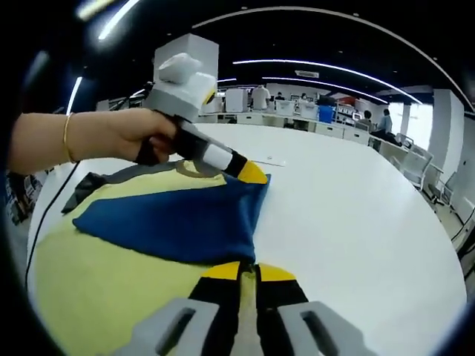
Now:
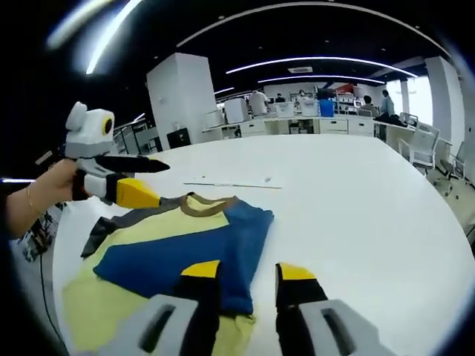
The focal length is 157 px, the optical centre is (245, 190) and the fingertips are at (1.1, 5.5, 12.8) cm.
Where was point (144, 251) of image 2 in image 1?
[131, 205]
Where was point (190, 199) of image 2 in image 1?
[187, 163]
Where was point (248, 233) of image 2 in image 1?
[248, 195]
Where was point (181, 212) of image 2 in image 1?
[177, 173]
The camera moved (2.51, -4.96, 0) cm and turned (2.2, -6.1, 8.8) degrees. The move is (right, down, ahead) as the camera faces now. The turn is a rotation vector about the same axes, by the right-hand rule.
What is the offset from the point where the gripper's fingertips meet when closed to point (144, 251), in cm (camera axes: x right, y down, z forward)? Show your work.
Match in image 1: (131, 205)
Lens distortion: too large to triangulate
Estimated depth ≈ 20.9 cm
Right of the camera ≈ -17.0 cm
Down from the camera ≈ 10.3 cm
Offset = (right, down, depth) - fingertips = (-17.0, 10.3, 20.9) - (1.1, 5.5, 12.8) = (-18.1, 4.8, 8.1) cm
Between the fingers? no
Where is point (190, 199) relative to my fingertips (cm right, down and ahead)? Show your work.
Match in image 1: (187, 163)
Lens distortion: too large to triangulate
Estimated depth ≈ 33.9 cm
Right of the camera ≈ -12.5 cm
Down from the camera ≈ 2.1 cm
Offset = (right, down, depth) - fingertips = (-12.5, 2.1, 33.9) - (1.1, 5.5, 12.8) = (-13.6, -3.4, 21.1) cm
Between the fingers? no
